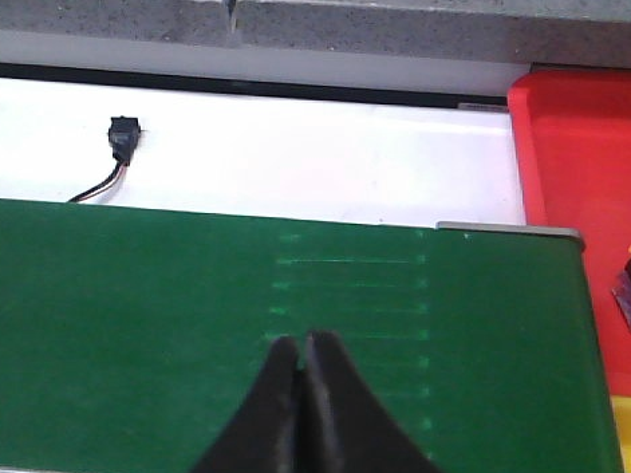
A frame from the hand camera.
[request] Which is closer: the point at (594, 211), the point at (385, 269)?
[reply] The point at (385, 269) is closer.
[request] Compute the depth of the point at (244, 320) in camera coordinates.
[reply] Around 33.3 cm.
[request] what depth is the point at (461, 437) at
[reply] Somewhere near 30.0 cm.
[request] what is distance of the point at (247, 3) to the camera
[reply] I'd say 45.2 cm.
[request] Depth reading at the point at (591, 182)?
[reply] Maybe 47.2 cm.
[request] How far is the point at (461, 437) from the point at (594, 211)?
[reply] They're about 22.6 cm apart.
